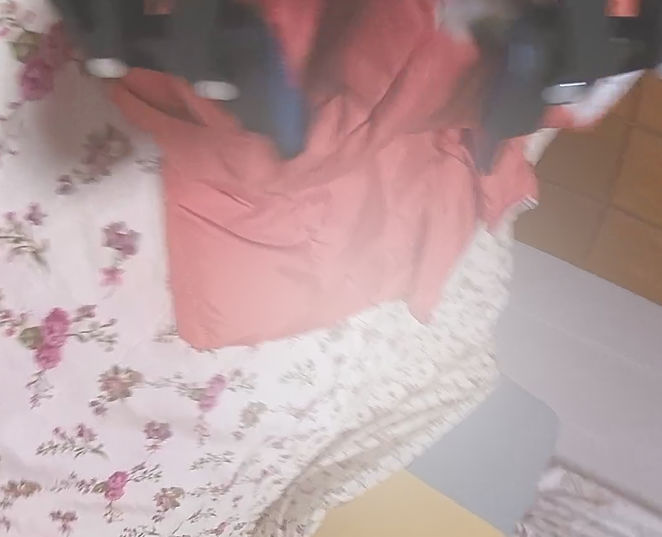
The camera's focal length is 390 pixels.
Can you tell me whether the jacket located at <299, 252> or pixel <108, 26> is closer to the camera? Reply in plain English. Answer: Of the jacket located at <299, 252> and pixel <108, 26>, the camera is closer to pixel <108, 26>.
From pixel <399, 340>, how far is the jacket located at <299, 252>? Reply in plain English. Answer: The real-world distance between pixel <399, 340> and the jacket located at <299, 252> is approximately 45.7 cm.
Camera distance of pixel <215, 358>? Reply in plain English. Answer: The distance from the camera to pixel <215, 358> is 23.7 cm.
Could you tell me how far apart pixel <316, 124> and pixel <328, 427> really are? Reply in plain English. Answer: The estimated distance from pixel <328, 427> to pixel <316, 124> is 50.0 cm.
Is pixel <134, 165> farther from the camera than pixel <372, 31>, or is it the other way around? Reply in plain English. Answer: As for pixel <134, 165> and pixel <372, 31>, the farther away is pixel <134, 165>.
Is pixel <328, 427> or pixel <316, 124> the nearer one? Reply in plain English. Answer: The nearer to the camera, of pixel <328, 427> and pixel <316, 124>, is pixel <316, 124>.
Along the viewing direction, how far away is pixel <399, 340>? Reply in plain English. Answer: Pixel <399, 340> has a depth from the camera of 60.3 cm.
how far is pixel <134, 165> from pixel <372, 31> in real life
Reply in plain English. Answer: A straight line from pixel <372, 31> to pixel <134, 165> would be 11.6 cm long.
